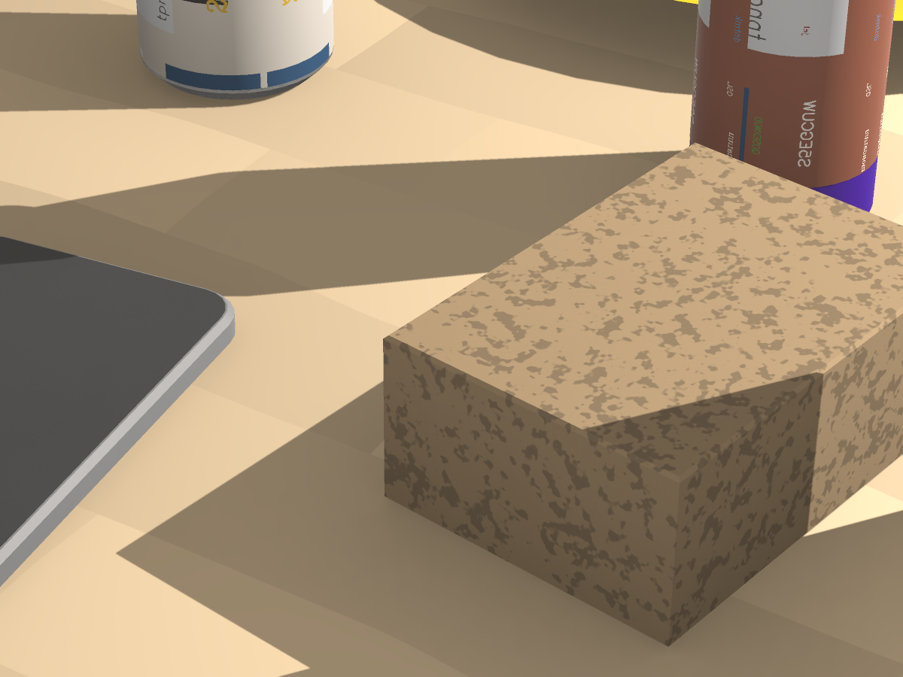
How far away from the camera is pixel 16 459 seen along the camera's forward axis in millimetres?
559

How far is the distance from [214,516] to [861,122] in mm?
192

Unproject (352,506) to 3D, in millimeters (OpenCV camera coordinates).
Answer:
(-21, 36, 560)

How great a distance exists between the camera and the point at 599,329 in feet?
1.776

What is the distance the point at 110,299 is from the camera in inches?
24.07

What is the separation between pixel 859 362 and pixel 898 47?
21.8 cm

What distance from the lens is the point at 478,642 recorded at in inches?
20.61

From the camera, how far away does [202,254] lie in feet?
2.112

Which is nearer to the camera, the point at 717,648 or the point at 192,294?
the point at 717,648

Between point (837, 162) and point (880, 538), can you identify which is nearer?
point (880, 538)

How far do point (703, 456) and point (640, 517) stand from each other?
0.69 inches

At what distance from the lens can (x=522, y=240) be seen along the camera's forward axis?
0.650 m

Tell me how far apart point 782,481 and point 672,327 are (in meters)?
0.039

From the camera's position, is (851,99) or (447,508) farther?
(851,99)

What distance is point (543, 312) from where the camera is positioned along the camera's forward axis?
54.7 cm

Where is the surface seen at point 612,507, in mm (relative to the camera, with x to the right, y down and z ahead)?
(31, 33, 515)

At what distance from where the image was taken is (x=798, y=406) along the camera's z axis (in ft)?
1.729
